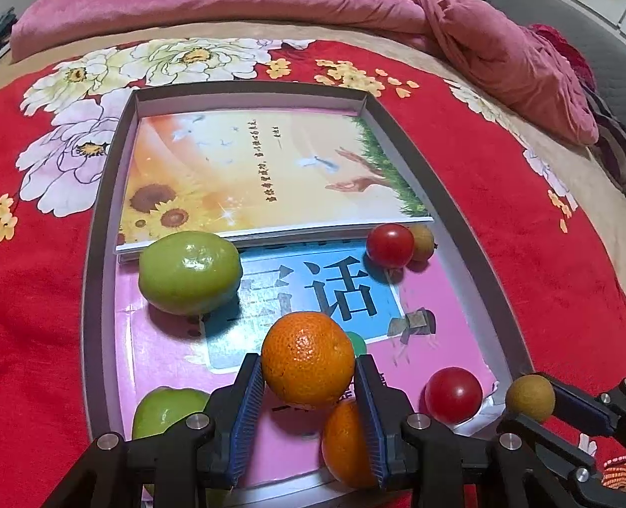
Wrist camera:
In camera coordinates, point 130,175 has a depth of 17.8 cm.
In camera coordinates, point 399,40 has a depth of 57.8 cm.
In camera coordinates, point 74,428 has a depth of 9.9 cm.
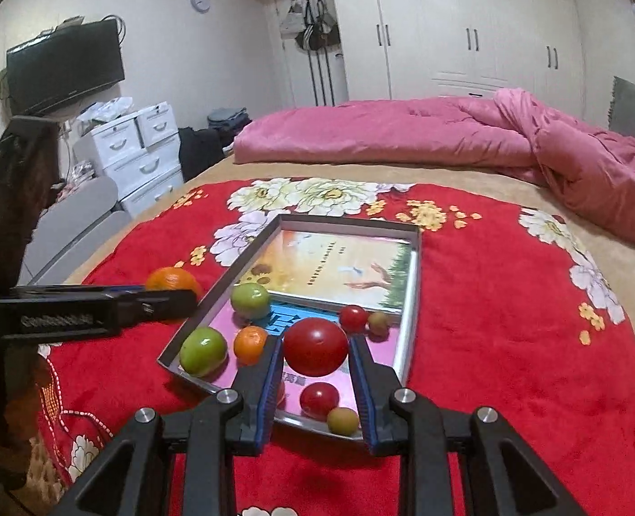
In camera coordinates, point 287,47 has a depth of 269.0 cm.
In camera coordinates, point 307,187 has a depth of 57.1 cm.
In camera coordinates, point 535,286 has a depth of 27.0 cm.
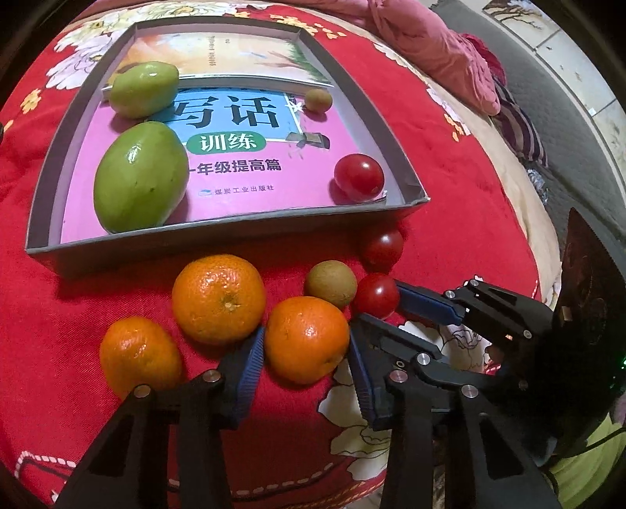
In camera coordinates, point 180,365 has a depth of 8.8 cm.
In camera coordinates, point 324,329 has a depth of 10.0 cm.
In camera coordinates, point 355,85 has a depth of 17.4 cm.
